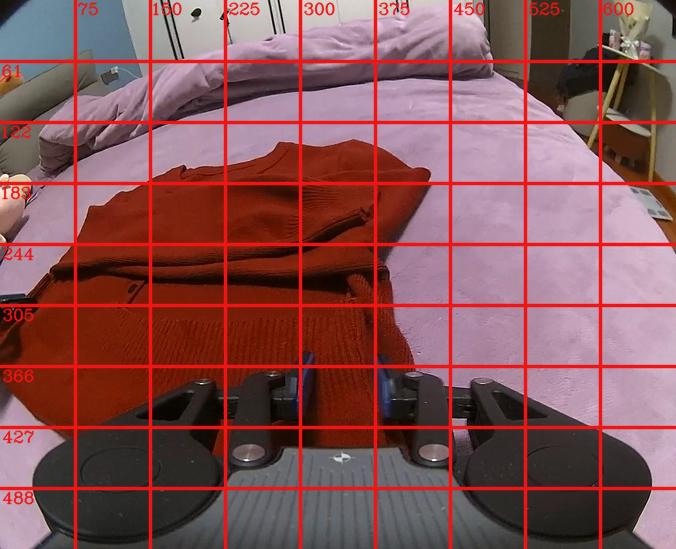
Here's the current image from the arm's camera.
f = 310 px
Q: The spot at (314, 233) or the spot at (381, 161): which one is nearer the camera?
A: The spot at (314, 233)
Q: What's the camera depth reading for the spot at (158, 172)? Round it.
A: 0.45m
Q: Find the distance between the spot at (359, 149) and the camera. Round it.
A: 0.31m
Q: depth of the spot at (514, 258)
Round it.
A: 0.21m
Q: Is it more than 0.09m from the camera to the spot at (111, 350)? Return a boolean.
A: True
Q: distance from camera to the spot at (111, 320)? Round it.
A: 0.19m
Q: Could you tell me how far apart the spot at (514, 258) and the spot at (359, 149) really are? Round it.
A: 0.20m
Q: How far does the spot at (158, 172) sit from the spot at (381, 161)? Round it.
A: 0.39m
